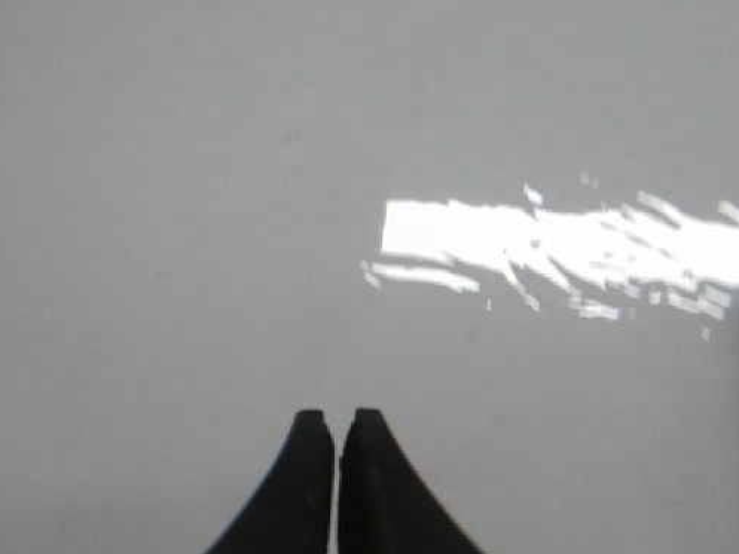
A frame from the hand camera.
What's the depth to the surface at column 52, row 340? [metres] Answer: 0.239 m.
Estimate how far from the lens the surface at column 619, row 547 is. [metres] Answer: 0.232 m.
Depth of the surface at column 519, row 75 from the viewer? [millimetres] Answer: 301 mm.
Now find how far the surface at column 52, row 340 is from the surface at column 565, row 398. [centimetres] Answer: 17.1 cm.
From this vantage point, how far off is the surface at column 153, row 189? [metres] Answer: 0.264 m.
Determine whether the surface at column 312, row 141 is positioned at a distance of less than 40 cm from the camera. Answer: Yes.
